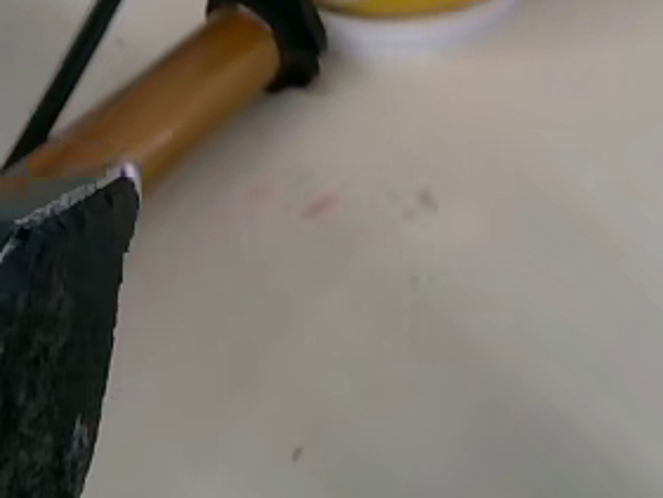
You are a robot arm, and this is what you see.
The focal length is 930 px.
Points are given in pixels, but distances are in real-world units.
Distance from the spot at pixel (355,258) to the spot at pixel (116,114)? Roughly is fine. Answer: 8 cm.
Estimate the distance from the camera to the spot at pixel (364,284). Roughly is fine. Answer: 26 cm.
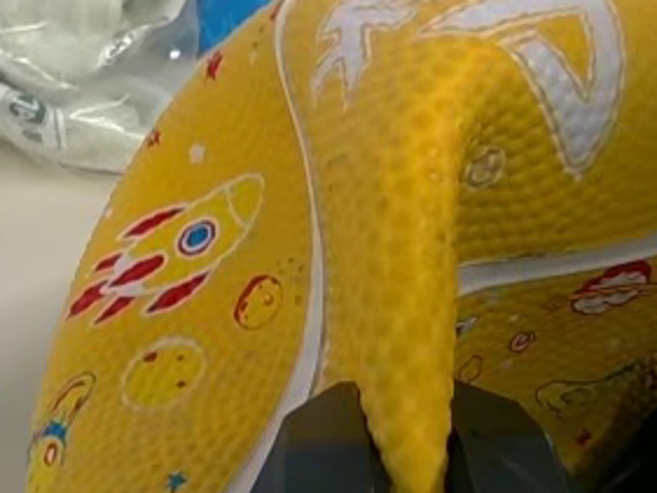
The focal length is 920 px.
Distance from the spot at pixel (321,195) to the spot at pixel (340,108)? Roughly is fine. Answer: 1 cm.
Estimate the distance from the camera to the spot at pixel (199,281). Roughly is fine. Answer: 13 cm.
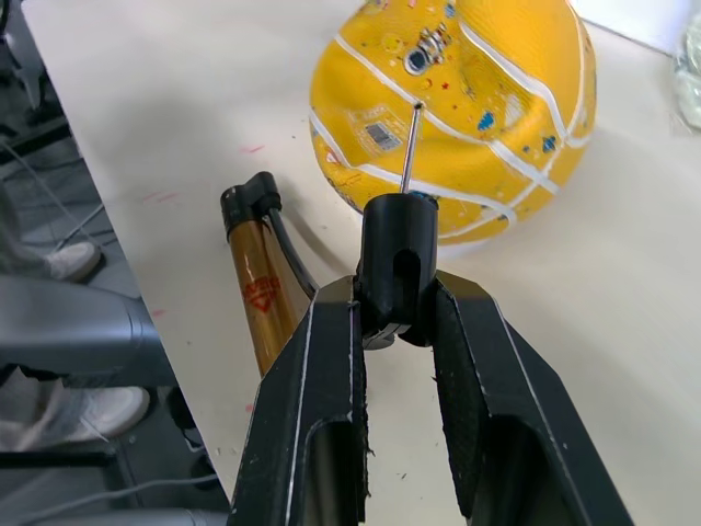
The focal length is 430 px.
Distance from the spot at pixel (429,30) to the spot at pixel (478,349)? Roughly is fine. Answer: 25 cm.
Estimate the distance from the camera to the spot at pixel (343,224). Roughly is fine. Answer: 33 cm.
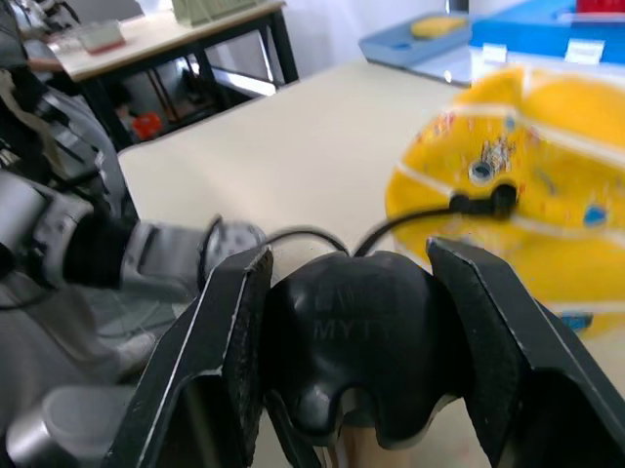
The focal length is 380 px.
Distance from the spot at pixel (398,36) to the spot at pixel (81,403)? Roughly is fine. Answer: 85 cm.
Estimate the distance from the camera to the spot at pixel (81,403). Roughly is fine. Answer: 39 cm.
